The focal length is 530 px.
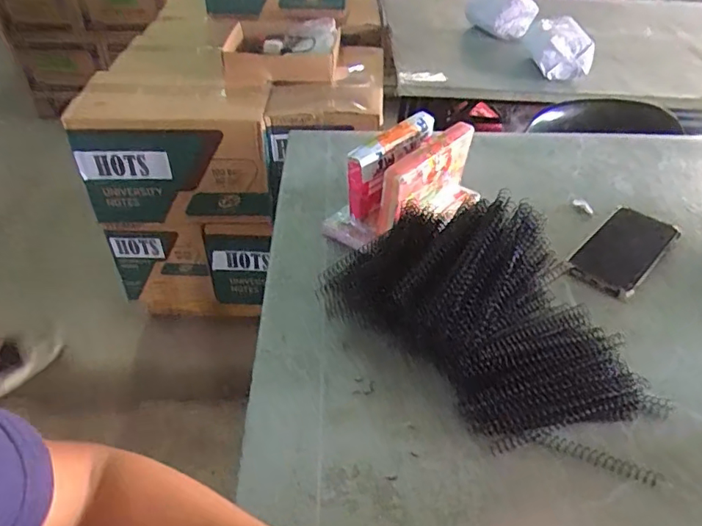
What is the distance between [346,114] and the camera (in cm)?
129.1

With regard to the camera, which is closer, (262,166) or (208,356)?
(262,166)

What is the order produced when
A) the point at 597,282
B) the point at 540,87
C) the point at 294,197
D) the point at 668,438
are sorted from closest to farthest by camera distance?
the point at 668,438, the point at 597,282, the point at 294,197, the point at 540,87

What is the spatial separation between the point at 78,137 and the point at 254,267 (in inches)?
23.38

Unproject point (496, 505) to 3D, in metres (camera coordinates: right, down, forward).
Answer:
(0.114, 0.190, 0.418)

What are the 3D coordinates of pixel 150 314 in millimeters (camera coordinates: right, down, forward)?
(-662, 169, 1762)

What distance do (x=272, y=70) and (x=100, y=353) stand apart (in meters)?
1.103

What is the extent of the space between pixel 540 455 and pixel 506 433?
0.032 m

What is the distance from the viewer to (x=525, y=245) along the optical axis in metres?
0.529

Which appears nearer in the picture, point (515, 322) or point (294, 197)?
point (515, 322)

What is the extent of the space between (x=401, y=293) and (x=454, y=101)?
3.674ft

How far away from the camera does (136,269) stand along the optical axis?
65.64 inches

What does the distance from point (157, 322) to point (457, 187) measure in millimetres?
1317

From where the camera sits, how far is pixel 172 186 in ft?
4.776

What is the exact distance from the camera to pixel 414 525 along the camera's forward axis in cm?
40.5

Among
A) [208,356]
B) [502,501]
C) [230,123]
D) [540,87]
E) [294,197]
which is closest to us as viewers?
[502,501]

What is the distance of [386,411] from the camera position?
18.82 inches

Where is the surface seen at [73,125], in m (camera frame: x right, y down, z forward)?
(-0.757, -0.376, 1.454)

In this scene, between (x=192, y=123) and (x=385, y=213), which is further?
(x=192, y=123)

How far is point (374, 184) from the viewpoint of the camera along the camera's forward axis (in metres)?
0.641

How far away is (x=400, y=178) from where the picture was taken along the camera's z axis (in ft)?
1.971

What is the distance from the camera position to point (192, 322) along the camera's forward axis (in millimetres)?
1675

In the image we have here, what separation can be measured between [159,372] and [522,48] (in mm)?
1533
